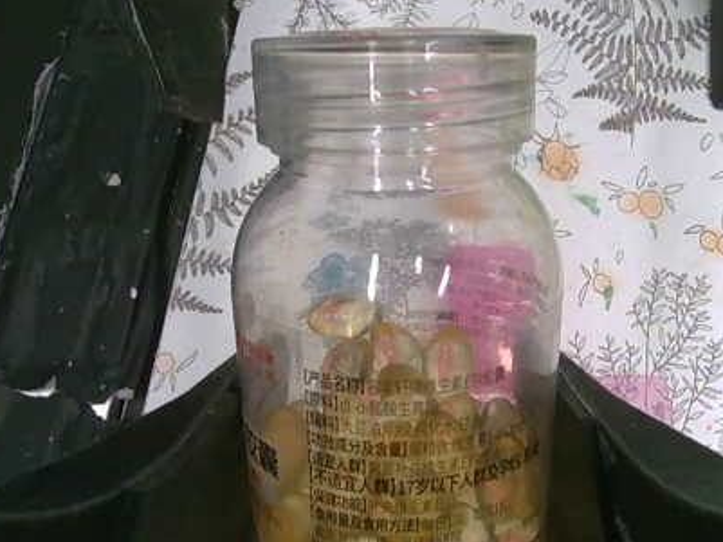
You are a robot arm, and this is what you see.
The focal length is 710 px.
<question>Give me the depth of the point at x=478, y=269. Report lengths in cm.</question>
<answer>about 10 centimeters</answer>
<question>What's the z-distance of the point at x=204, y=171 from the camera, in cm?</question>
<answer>about 31 centimeters</answer>
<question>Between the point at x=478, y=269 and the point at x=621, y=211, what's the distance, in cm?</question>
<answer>about 23 centimeters</answer>
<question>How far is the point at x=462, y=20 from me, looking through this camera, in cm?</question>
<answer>about 33 centimeters</answer>
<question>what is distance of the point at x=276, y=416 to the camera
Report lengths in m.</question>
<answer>about 0.10 meters</answer>
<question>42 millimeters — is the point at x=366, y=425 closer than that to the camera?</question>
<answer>no</answer>
